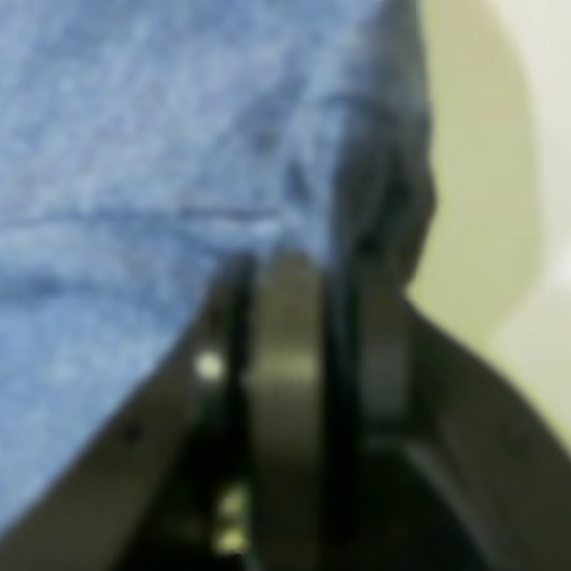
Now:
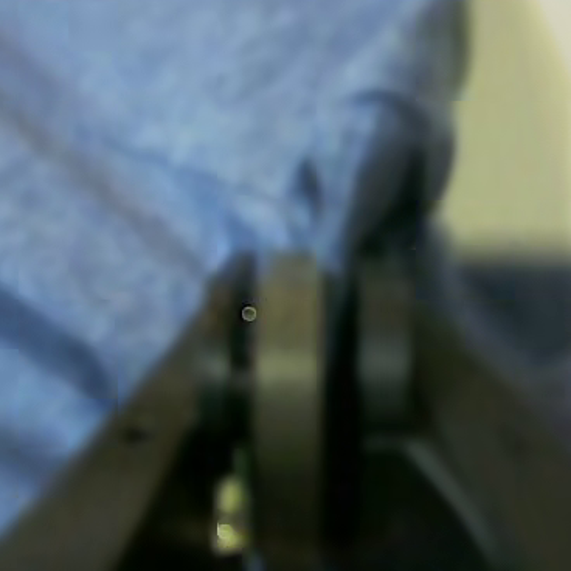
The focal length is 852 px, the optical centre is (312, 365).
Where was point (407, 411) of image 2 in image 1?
on the gripper
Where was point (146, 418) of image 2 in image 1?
on the gripper
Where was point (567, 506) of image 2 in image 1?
on the gripper
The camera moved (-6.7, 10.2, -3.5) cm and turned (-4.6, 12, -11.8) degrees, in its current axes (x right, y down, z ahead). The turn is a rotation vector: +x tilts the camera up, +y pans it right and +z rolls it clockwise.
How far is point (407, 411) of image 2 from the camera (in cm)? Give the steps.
Same point in image 1: it moves with the camera, so can't triangulate
Depth by eye ≈ 8.8 cm
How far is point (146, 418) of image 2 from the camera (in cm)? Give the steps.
Same point in image 1: it moves with the camera, so can't triangulate
Depth by eye ≈ 8.7 cm
